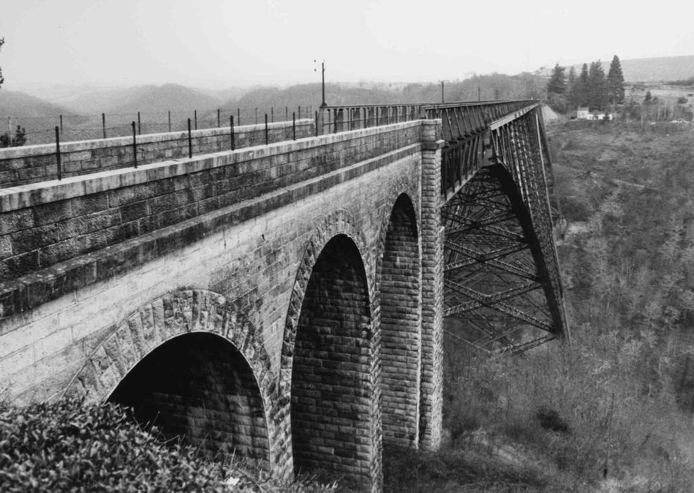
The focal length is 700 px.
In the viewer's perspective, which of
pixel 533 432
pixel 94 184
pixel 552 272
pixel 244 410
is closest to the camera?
pixel 94 184

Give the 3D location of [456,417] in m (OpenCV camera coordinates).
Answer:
(3.42, 5.38, 22.03)

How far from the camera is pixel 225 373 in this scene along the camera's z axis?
27.4 ft

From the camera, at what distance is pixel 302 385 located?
13.9m

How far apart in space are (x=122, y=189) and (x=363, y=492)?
32.0ft

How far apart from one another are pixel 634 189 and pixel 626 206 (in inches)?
139

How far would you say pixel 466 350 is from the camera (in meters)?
29.2

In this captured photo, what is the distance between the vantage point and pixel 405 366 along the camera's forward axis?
57.6 feet

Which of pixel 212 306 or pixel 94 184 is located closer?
pixel 94 184

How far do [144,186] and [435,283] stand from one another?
39.5 ft

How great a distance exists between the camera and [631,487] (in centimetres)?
1998

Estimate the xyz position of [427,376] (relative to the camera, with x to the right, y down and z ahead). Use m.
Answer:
(2.04, 3.31, 17.89)

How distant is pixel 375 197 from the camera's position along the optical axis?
1309cm

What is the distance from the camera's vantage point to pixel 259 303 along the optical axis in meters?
8.37

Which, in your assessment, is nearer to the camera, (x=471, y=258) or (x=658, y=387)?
(x=471, y=258)

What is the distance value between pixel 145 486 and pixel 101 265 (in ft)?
5.91

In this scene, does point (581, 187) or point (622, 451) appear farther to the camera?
point (581, 187)

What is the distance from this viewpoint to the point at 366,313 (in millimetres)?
13375

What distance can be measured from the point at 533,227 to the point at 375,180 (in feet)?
60.2

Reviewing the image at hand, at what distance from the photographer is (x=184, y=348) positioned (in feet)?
27.1

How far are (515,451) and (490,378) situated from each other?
6.74 m

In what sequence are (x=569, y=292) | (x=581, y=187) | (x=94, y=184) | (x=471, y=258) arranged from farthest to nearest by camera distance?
(x=581, y=187), (x=569, y=292), (x=471, y=258), (x=94, y=184)

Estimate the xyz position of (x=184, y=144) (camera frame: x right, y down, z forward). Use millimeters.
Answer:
(-3082, -1936, 13367)
